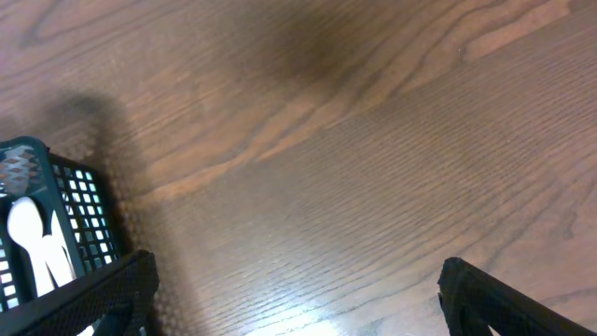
Give the horizontal offset in the image from the fingertips to the white utensil at [25, 227]. Reply in plain English. Answer: Lining my fingers up with the white utensil at [25, 227] takes a sideways move of 27.8 cm to the left.
distance camera the white utensil at [25, 227]
Reply in plain English. Answer: In camera coordinates, the white utensil at [25, 227] has a depth of 30.7 cm.
Looking at this photo, what's the depth of the dark basket at [34, 182]? Reply in plain English. Answer: Relative to the camera, the dark basket at [34, 182] sits at a depth of 30.5 cm.
Relative to the gripper, how far over to the left or right is the dark basket at [34, 182]? Reply in plain English. Answer: Centering the tool tip on the dark basket at [34, 182] calls for a sideways translation of 26.8 cm to the left.
